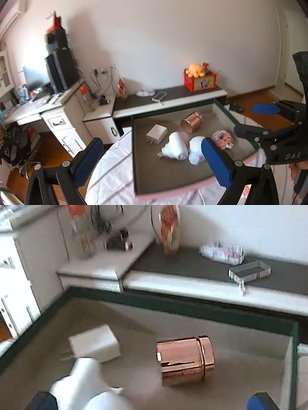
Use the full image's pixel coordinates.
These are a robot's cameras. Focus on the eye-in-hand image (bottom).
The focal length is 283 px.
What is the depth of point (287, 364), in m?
0.26
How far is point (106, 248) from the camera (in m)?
1.20
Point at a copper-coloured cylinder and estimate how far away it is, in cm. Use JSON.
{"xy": [184, 361], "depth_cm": 25.9}
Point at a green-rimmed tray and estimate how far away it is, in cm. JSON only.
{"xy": [292, 370], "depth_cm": 23.0}
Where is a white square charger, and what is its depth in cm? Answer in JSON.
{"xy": [95, 344], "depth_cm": 30.8}
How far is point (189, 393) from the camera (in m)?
0.27
